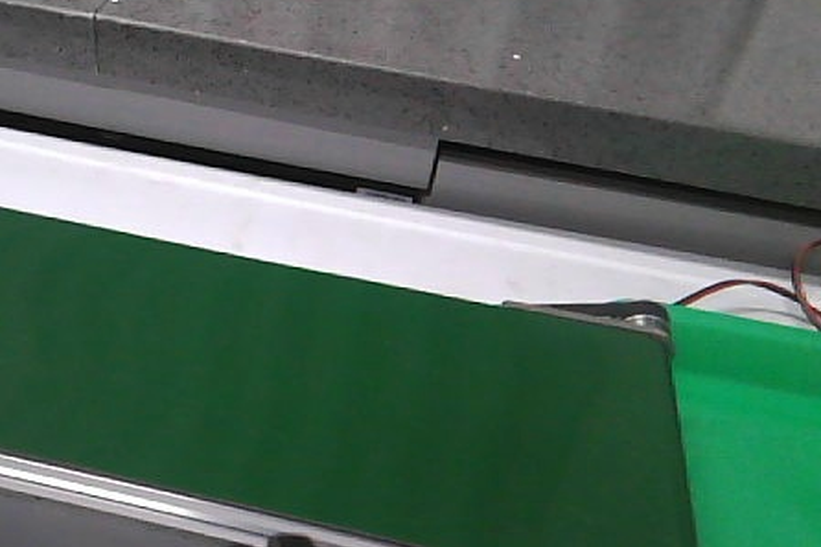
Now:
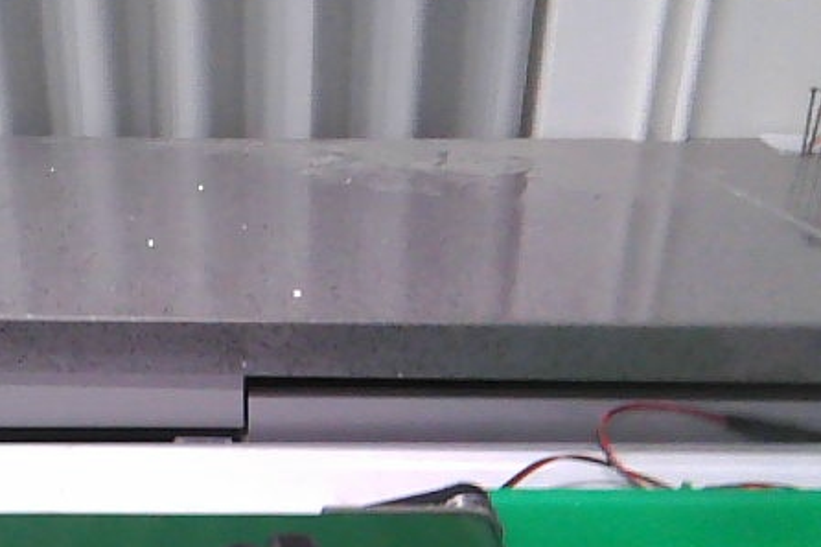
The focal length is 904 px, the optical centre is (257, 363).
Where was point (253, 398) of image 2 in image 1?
[443, 162]
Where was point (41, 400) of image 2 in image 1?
[237, 126]
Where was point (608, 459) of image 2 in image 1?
[795, 291]
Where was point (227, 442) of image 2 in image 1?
[408, 203]
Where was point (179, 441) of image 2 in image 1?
[361, 192]
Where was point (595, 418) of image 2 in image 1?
[793, 245]
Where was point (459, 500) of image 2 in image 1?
[640, 318]
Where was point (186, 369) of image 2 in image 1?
[386, 122]
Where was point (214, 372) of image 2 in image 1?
[412, 130]
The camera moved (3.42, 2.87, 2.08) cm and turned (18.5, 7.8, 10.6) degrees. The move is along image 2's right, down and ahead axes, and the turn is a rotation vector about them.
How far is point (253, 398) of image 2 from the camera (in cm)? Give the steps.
Match in image 1: (443, 162)
Lens distortion: small
With the camera's turn undone = (443, 162) rotated by (-18.5, -7.8, -10.6) degrees = (303, 439)
Shift in x = 303 - 253 = 50 px
Pixels from centre = 303 - 257 = 46 px
Depth = (focal length * move right - pixels from centre * move ahead) / shift = (904 * 3.42 - 46 * 2.08) / 50 = (3091.68 - 95.68) / 50 = 2996 / 50 = 59.9 cm
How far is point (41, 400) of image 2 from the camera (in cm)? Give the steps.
Match in image 1: (237, 126)
Lens distortion: small
With the camera's turn undone = (237, 126) rotated by (-18.5, -7.8, -10.6) degrees = (99, 440)
Shift in x = 99 - 41 = 58 px
Pixels from centre = 99 - 257 = -158 px
Depth = (focal length * move right - pixels from centre * move ahead) / shift = (904 * 3.42 - (-158) * 2.08) / 58 = (3091.68 - (-328.64)) / 58 = 3420.32 / 58 = 59.0 cm
